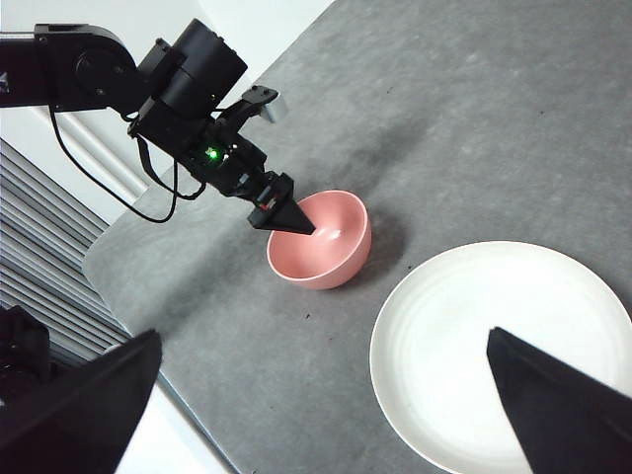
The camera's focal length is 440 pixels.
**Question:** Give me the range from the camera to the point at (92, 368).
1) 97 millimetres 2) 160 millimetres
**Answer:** 1

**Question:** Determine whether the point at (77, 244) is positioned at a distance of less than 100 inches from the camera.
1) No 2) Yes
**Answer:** 2

